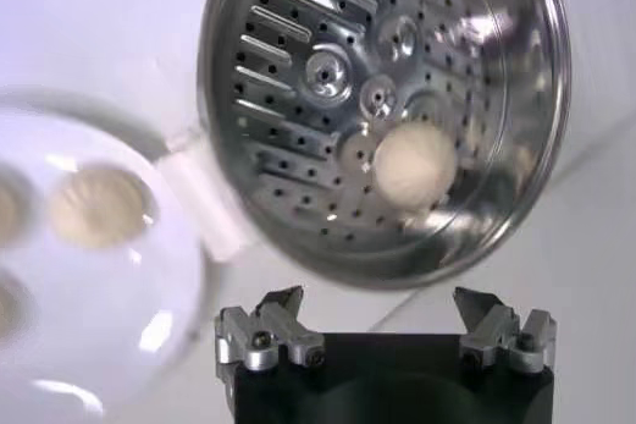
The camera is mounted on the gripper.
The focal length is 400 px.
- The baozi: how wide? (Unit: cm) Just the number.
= 7.1
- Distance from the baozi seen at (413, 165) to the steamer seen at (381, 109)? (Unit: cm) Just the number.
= 6.2
